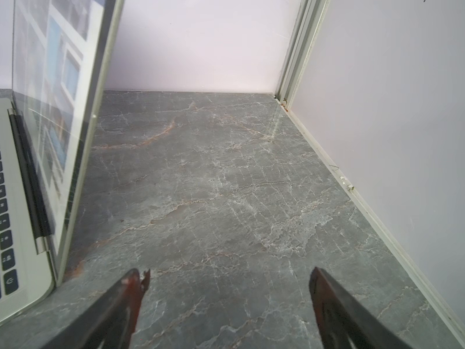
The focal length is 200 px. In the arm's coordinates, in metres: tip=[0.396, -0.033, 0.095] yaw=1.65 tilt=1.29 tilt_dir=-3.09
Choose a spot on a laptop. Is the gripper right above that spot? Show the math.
Laptop: at (18, 143)
Where the gripper would land: (215, 323)
Offset right in the image: about -0.240 m
Offset up in the image: about 0.148 m
Image right, in the arm's axes = (cos(yaw), sin(yaw)) = (cos(1.65), sin(1.65)) = (-0.079, 0.997)
Image up, in the arm's axes = (-sin(yaw), cos(yaw)) = (-0.997, -0.079)
Move = offset right * image right + offset up * image up = -0.240 * (-0.079, 0.997) + 0.148 * (-0.997, -0.079) = (-0.129, -0.251) m
Target = tip + move = (0.396, -0.033) + (-0.129, -0.251) = (0.267, -0.284) m
Distance to move = sqrt((-0.129)^2 + (-0.251)^2) = 0.282 m
Lined up (within 0.02 m)? 0.282 >= 0.02, so no
